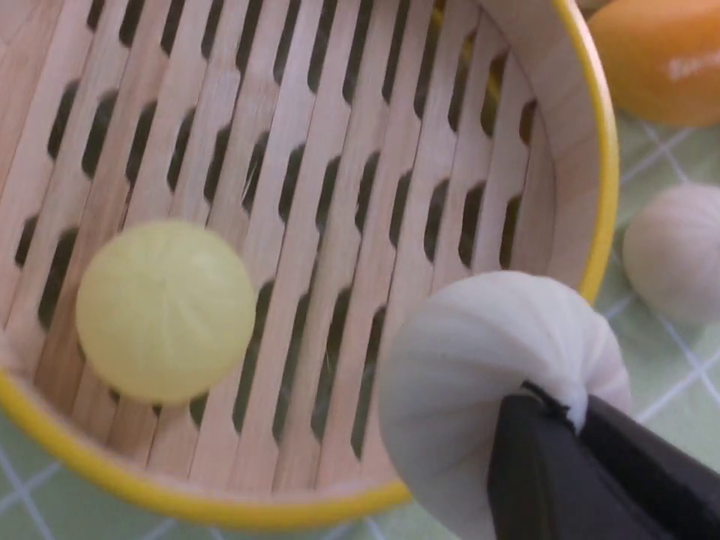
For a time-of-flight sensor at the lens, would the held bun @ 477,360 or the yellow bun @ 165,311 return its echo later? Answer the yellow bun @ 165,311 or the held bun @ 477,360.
The yellow bun.
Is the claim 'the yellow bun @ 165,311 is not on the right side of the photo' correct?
Yes.
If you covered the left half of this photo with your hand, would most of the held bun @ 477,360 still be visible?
Yes.
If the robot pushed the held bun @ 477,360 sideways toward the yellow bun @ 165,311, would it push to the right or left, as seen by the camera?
Left.
